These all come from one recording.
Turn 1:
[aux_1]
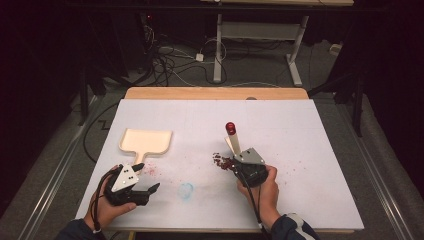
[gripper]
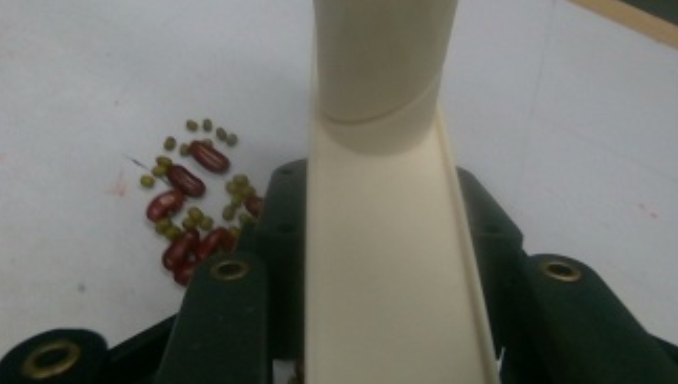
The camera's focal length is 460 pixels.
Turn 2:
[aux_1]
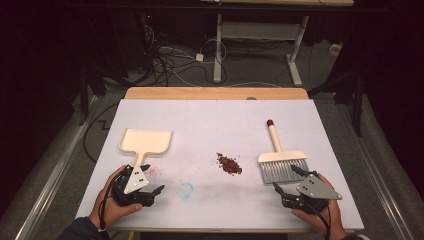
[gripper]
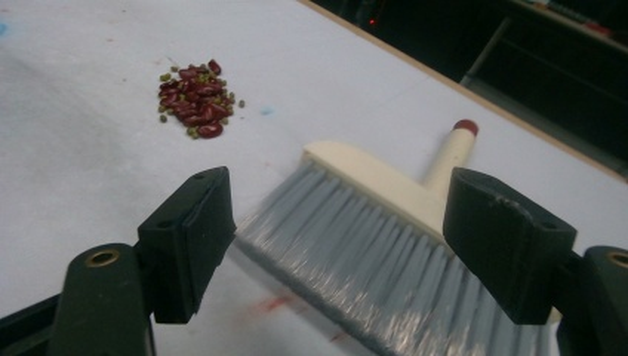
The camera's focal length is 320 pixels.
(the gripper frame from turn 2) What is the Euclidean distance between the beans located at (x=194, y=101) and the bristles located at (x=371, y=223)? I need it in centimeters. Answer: 14.2
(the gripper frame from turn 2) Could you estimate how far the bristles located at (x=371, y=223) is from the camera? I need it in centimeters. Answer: 18.0
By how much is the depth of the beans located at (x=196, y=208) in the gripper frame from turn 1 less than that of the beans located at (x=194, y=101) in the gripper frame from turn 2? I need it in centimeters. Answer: 6.1
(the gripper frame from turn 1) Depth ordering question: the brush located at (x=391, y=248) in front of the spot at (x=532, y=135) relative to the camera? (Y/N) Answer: Y
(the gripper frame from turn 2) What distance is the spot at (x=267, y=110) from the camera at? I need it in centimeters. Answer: 24.7
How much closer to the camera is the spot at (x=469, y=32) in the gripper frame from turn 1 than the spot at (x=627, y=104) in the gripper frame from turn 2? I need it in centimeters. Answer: 96.2
